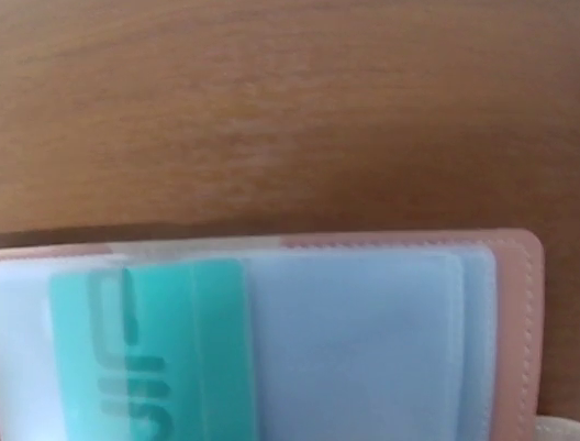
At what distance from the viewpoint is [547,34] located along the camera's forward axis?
0.312ft

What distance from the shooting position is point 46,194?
0.404ft

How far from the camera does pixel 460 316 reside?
3.67 inches

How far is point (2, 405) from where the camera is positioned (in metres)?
0.12

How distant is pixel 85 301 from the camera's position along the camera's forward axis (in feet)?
0.35

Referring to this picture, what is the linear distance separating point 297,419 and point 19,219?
100mm

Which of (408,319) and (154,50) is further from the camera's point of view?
(154,50)

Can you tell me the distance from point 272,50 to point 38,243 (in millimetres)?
86

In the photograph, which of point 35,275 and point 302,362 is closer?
point 302,362

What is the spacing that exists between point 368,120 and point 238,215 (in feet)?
0.12

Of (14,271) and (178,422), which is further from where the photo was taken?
(14,271)

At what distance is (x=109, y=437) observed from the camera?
10.3 cm

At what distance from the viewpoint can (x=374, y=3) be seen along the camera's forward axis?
106mm

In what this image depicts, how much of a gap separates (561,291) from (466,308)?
25 millimetres

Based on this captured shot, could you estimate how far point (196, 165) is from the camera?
0.11 metres

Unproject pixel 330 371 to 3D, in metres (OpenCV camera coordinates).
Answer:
(0.009, 0.032, 0.095)

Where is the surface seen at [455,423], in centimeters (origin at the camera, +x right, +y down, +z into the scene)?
(3.8, 4.4, 9.1)
